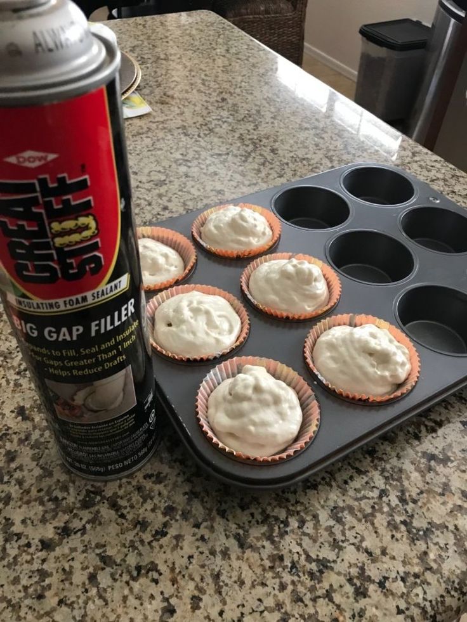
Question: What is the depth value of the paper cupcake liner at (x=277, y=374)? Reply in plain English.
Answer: Looking through the camera, the paper cupcake liner at (x=277, y=374) is about 432 mm away.

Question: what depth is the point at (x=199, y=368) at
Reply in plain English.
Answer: The point at (x=199, y=368) lies at roughly 434 mm from the camera.

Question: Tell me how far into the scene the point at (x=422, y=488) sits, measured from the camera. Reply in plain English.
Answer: Along the camera's viewing axis, the point at (x=422, y=488) is 407 mm out.

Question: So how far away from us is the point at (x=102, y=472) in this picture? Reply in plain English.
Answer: In this image, the depth of the point at (x=102, y=472) is roughly 400 mm.

